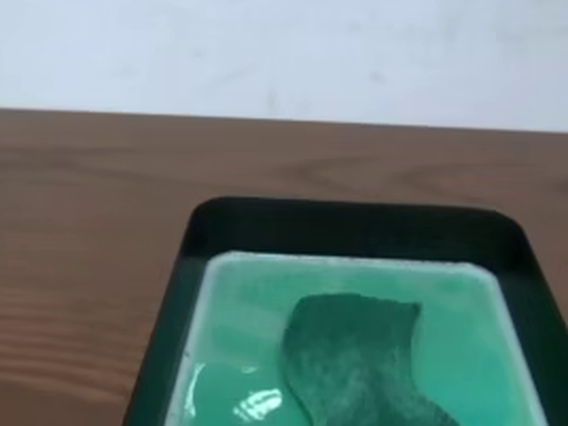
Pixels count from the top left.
Input: Camera distance of pixel (554, 155)? (Unit: mm)
Output: 569 mm
Input: depth of pixel (318, 369)
(Unit: mm)
Output: 306 mm
Input: i need the depth for pixel (15, 244)
(Unit: mm)
Output: 435 mm
Input: Estimate, in the real 3D scene, the distance from pixel (318, 369) to pixel (412, 291). (Unit: mm)
Output: 109 mm
Input: what is distance between pixel (363, 268) and pixel (340, 126)
(Unit: mm)
Output: 226 mm
Input: What's the z-distance of pixel (340, 126) from the camera? (Unit: mm)
Output: 611 mm
Input: Estimate the distance between the camera and pixel (306, 350). (Unit: mm)
Output: 316 mm
